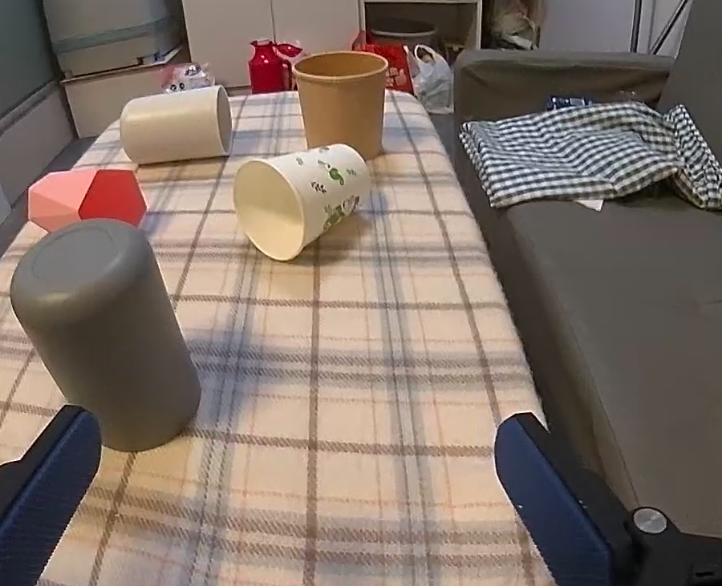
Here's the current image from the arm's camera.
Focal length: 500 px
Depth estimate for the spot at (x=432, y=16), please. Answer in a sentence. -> The camera sees the spot at (x=432, y=16) at a depth of 1870 mm.
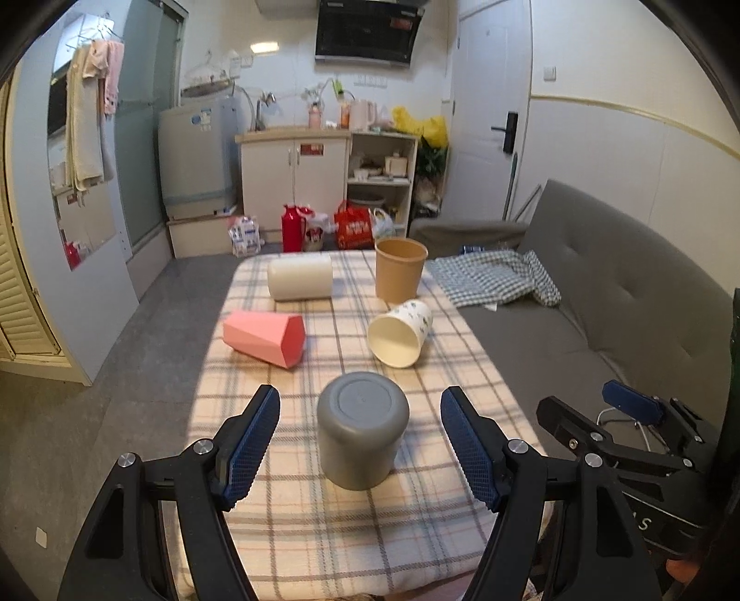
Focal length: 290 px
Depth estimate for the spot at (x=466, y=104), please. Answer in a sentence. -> The camera sees the spot at (x=466, y=104) at a depth of 1493 mm.
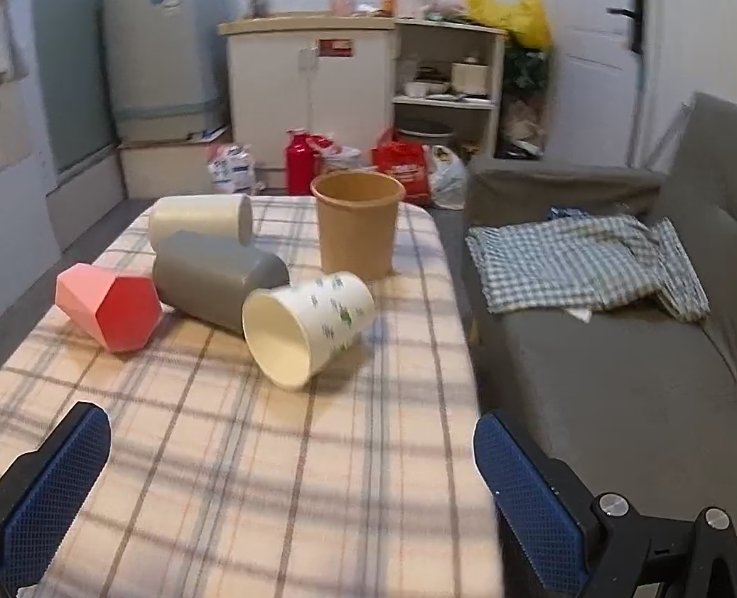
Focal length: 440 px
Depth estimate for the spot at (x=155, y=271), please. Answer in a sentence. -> The camera sees the spot at (x=155, y=271) at a depth of 341 mm.
